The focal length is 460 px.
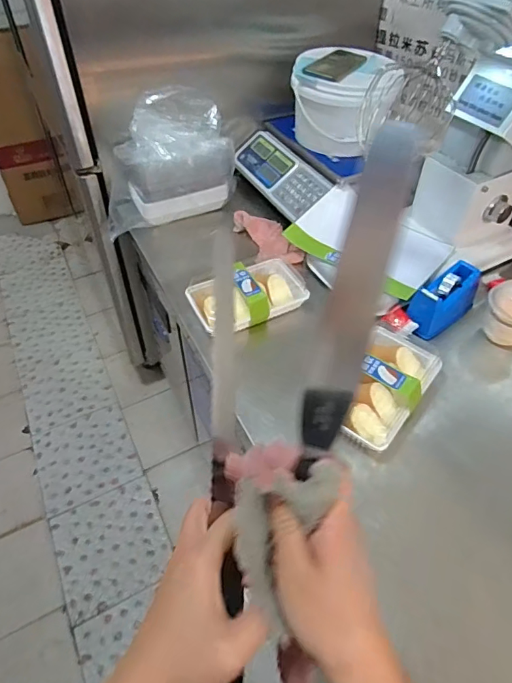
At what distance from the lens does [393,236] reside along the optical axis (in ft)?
2.976

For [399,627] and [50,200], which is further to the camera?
[50,200]

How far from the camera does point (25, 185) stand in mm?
2088

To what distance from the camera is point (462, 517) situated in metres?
0.630

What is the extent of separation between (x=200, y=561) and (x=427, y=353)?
53.8 centimetres

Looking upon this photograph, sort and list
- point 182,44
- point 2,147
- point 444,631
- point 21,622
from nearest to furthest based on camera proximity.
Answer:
point 444,631, point 21,622, point 182,44, point 2,147

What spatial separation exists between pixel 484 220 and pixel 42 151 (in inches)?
75.77

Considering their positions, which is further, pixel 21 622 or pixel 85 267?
pixel 85 267

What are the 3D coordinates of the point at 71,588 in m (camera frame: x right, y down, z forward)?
(-0.495, 0.656, 1.267)

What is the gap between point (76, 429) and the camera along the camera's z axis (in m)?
1.565

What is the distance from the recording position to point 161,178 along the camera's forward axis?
0.932m

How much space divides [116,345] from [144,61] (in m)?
1.004

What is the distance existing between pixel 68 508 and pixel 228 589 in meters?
1.263

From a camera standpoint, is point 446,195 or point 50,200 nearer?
point 446,195

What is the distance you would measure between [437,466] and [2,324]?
175.6 centimetres

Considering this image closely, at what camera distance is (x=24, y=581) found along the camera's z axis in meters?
1.257

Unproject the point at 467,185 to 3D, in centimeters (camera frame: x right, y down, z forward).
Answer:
(37.2, -27.7, 80.8)

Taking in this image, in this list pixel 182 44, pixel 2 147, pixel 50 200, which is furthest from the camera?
pixel 50 200

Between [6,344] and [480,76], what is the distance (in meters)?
1.755

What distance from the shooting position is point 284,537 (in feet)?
0.976

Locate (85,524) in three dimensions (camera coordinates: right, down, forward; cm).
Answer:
(-49.7, 52.8, 136.7)

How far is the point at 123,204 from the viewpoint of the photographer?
101.3cm

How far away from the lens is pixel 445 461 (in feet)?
2.228
